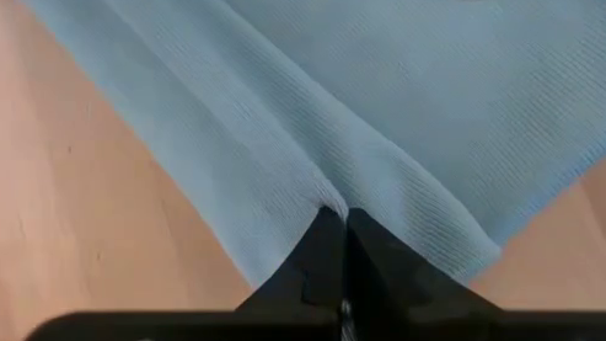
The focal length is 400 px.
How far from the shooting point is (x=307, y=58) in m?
0.13

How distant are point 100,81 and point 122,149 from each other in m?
0.03

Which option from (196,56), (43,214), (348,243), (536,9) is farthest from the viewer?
(43,214)

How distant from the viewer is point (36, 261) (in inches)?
6.82

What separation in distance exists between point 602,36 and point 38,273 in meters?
0.23

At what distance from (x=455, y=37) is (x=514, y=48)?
0.02 metres

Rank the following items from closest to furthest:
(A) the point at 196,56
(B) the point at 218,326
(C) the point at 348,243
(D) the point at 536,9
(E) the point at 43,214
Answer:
(B) the point at 218,326
(C) the point at 348,243
(D) the point at 536,9
(A) the point at 196,56
(E) the point at 43,214

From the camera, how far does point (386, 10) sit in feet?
0.41

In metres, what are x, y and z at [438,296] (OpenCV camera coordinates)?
(0.021, 0.019, 0.060)

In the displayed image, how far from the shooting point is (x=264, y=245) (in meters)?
0.13

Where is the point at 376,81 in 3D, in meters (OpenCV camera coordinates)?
(0.024, -0.028, 0.126)

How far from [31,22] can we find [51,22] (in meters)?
0.02

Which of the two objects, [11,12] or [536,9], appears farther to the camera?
[11,12]

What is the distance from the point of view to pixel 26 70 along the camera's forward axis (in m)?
0.17

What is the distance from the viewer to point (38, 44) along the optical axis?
169mm

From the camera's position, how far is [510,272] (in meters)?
0.12

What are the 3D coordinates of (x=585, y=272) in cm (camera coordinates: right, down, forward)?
(8.2, 3.0, 11.2)

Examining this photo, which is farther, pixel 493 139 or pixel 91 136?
pixel 91 136

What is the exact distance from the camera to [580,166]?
0.11 meters

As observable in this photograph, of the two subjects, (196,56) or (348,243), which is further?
(196,56)

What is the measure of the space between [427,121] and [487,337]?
9.4cm

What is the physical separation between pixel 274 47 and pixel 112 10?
7.0 centimetres

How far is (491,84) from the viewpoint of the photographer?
0.383 feet
